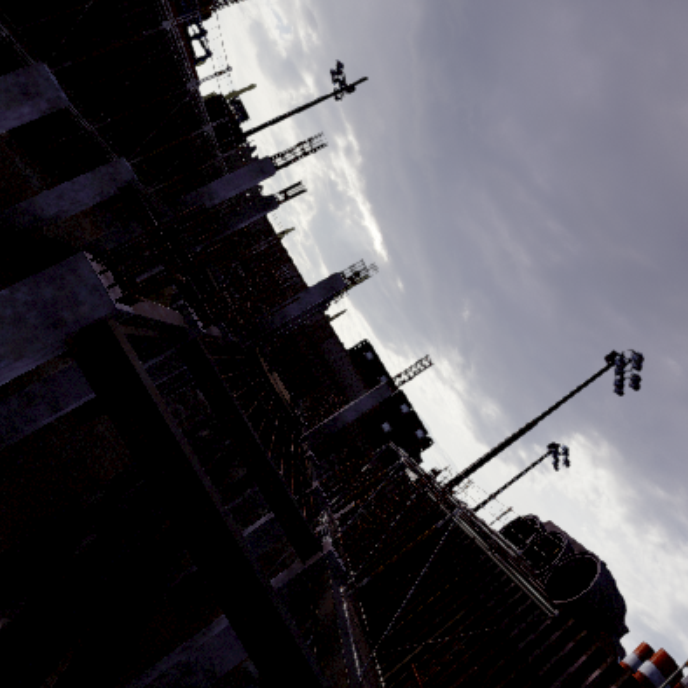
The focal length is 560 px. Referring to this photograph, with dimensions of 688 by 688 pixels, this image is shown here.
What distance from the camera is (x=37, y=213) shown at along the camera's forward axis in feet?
49.3

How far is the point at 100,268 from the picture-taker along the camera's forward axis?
5.66 metres

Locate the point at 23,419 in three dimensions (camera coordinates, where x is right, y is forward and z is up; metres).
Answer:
(-4.98, 10.15, -1.07)

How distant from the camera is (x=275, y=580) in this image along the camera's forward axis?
10.9m

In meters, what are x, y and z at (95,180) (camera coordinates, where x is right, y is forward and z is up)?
(-6.29, 15.12, 4.36)

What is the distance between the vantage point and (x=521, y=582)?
14.3m

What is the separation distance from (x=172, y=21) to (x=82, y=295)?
14.7m

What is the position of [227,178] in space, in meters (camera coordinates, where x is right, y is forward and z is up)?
(-4.04, 20.34, 6.08)

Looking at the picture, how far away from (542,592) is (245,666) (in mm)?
6705

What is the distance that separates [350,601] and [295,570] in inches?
281

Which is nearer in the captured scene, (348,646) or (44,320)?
(44,320)

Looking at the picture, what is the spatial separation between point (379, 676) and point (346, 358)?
3890cm

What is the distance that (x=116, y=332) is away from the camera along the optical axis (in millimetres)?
5595

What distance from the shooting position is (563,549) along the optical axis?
15.3 m

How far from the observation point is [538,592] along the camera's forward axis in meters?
13.5

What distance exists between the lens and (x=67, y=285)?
17.6ft

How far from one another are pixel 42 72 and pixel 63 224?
1332 centimetres

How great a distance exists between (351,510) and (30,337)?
26.8 metres

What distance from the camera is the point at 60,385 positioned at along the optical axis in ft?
33.5
